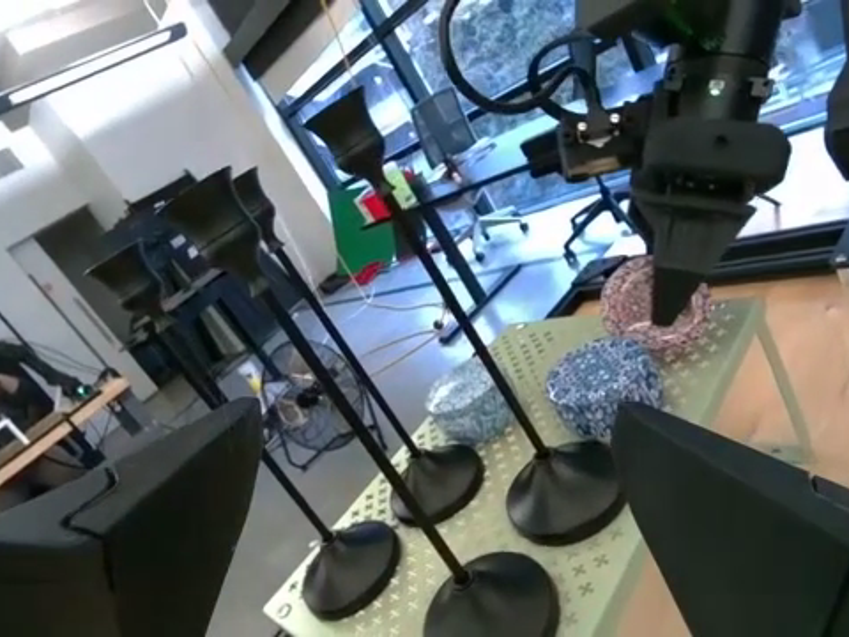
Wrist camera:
What depth does the camera see the pink-purple patterned puck at? I need it in cm. Answer: 36 cm.
does the tool need to go right to center on the pink-purple patterned puck Answer: Yep.
